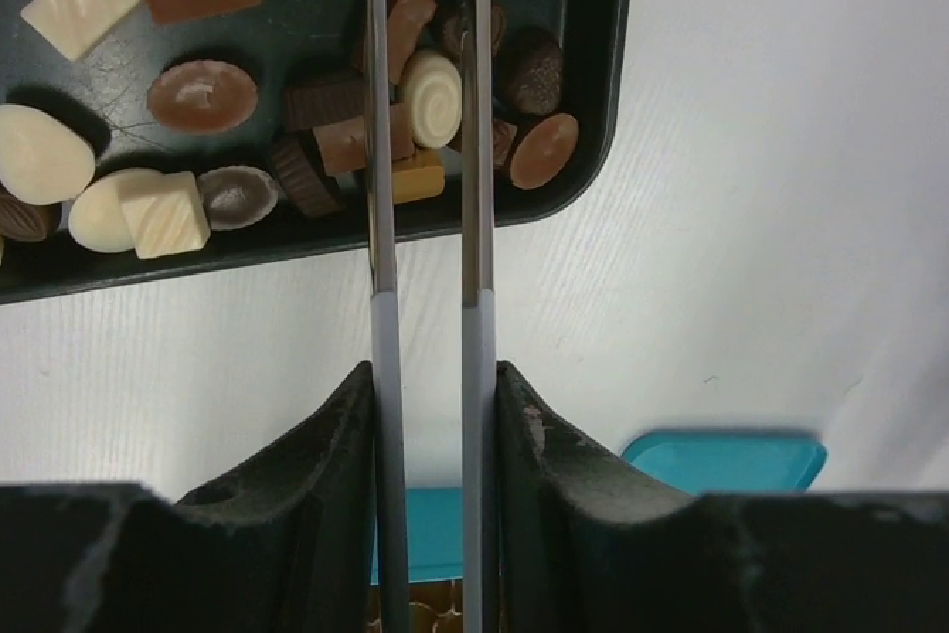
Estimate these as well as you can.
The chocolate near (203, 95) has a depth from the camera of 21.0cm.
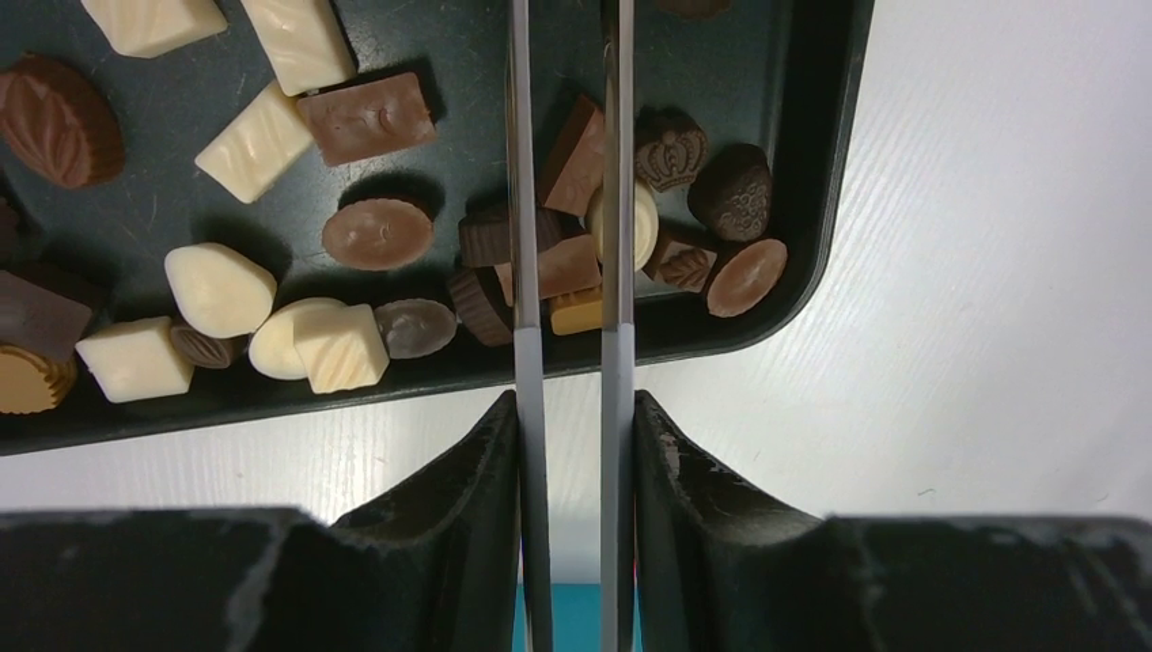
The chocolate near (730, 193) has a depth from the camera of 20.7cm.
